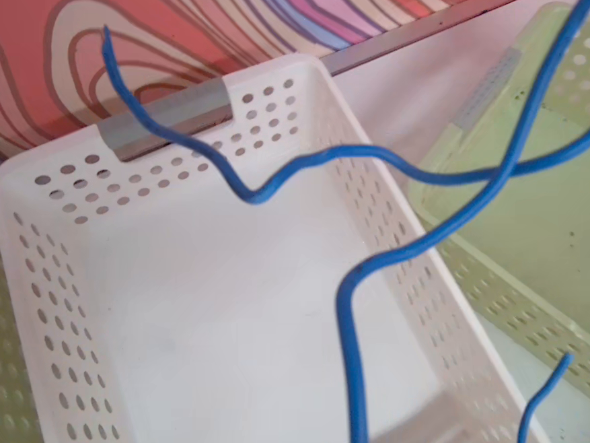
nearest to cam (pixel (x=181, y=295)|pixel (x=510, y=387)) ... Pixel (x=510, y=387).
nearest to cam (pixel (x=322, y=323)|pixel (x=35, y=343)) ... Pixel (x=35, y=343).
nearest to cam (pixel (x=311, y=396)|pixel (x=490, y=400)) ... Pixel (x=490, y=400).
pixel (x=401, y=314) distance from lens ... 0.311 meters.
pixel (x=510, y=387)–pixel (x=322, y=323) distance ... 0.132 meters.
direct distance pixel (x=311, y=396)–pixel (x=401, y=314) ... 0.080 meters.
